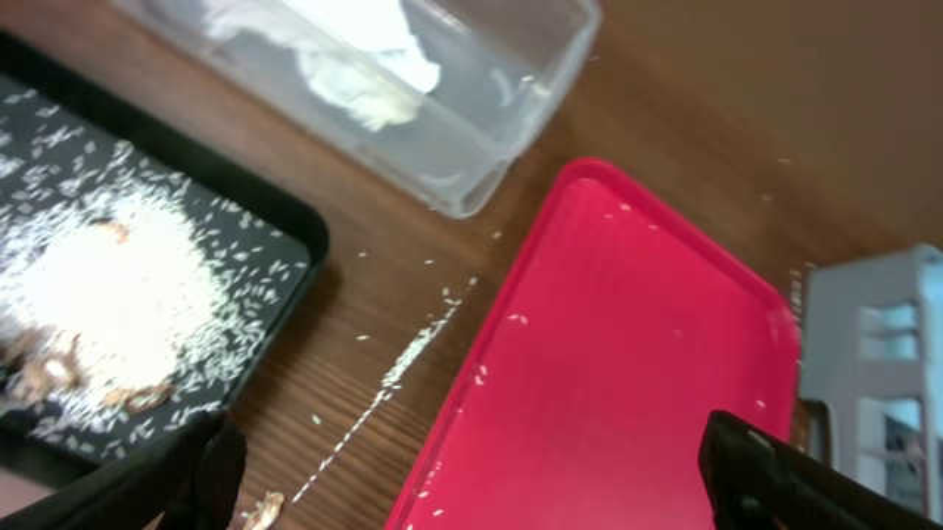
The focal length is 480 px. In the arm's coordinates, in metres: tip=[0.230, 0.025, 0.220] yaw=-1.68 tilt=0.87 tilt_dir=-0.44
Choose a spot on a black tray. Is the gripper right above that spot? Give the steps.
Black tray: at (69, 103)
Spot straight below the gripper: (332, 438)
Offset right in the picture ≈ -0.185 m
Offset up in the picture ≈ 0.197 m
Picture right, in the arm's axes = (cos(yaw), sin(yaw)) = (cos(-1.68), sin(-1.68)) = (-0.109, -0.994)
Picture up, in the arm's axes = (-sin(yaw), cos(yaw)) = (0.994, -0.109)
Move = offset right × picture right + offset up × picture up = -0.185 × (-0.109, -0.994) + 0.197 × (0.994, -0.109) = (0.216, 0.162) m
New position = tip + move = (0.230, 0.025) + (0.216, 0.162) = (0.446, 0.187) m
Distance to move = √(0.216² + 0.162²) = 0.270 m
Lined up (within 0.02 m)? 0.270 ≥ 0.02, so no
